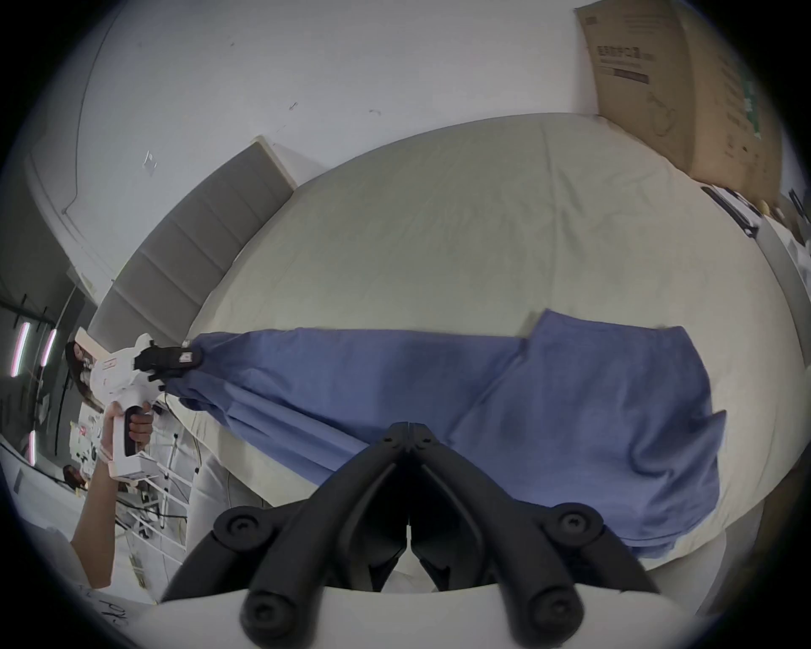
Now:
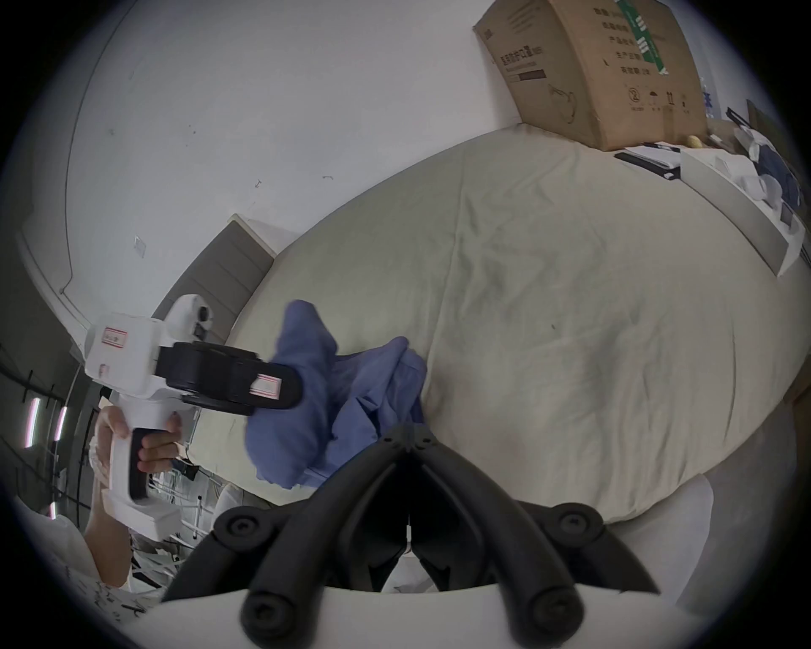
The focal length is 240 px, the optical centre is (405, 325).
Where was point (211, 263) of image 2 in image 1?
[223, 184]
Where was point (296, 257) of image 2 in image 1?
[323, 190]
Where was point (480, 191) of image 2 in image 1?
[573, 168]
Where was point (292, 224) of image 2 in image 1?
[322, 156]
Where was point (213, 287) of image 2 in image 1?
[221, 210]
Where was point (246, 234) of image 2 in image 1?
[267, 159]
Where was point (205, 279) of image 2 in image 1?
[213, 200]
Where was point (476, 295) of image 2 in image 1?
[594, 289]
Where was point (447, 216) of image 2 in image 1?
[537, 182]
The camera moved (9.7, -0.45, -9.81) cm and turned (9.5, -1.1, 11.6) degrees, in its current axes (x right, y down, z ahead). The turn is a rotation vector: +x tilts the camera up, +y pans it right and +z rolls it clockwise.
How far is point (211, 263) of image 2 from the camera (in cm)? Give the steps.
In image 1: (223, 184)
Lens distortion: too large to triangulate
Depth ≈ 89.3 cm
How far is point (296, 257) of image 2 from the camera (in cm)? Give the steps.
In image 1: (323, 190)
Lens distortion: too large to triangulate
Depth ≈ 91.9 cm
